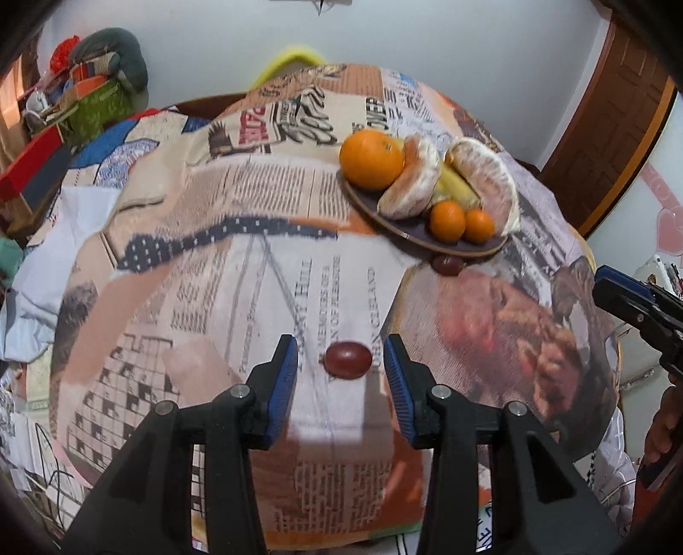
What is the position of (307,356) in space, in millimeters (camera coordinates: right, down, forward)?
(-20, 47, 146)

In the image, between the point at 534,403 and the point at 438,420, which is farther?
the point at 534,403

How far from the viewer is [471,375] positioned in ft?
0.492

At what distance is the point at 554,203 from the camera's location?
14.49 inches

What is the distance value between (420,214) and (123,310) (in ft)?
0.893

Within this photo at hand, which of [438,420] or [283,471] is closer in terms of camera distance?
[438,420]

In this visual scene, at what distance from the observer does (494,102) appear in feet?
4.275

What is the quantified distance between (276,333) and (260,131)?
283mm

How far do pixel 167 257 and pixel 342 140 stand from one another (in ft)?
0.923

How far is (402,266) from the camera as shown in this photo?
0.675ft

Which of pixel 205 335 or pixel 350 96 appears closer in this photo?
pixel 205 335

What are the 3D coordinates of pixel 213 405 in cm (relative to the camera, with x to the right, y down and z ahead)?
(-4.0, 4.0, 6.7)

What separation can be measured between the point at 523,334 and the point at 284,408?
0.195 meters

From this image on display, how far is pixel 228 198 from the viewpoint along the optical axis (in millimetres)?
212

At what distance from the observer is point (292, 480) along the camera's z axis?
0.344ft

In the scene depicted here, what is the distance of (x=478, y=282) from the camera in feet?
0.668

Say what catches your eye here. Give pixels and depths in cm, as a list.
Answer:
- dark plate [410, 234]: 21.9 cm
- red grape [348, 360]: 13.7 cm

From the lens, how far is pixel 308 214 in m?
0.213
